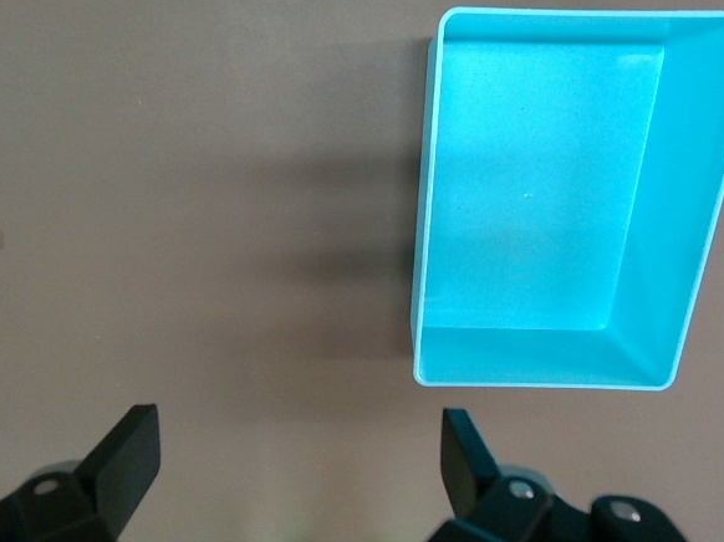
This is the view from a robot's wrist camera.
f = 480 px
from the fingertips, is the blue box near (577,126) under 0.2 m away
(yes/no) no
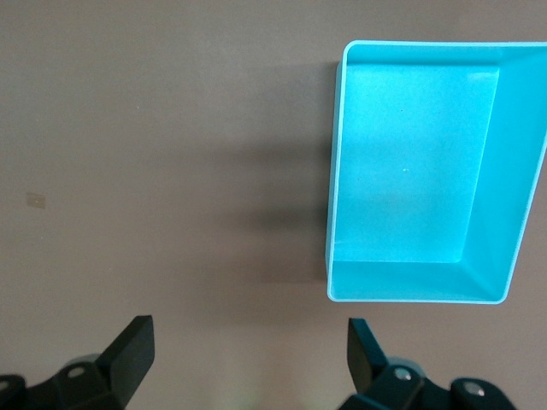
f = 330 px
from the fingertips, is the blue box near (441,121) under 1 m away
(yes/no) yes
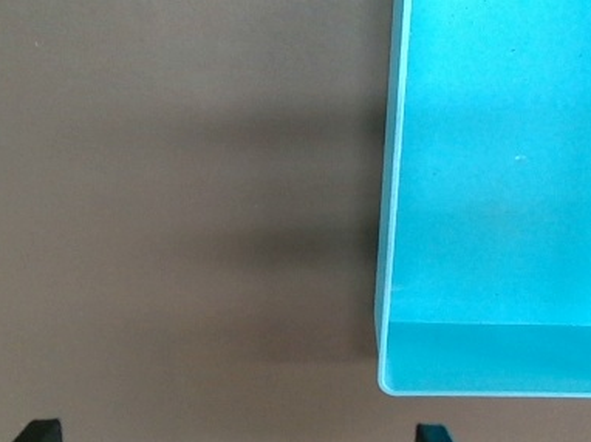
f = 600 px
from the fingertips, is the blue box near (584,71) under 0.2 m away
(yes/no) no
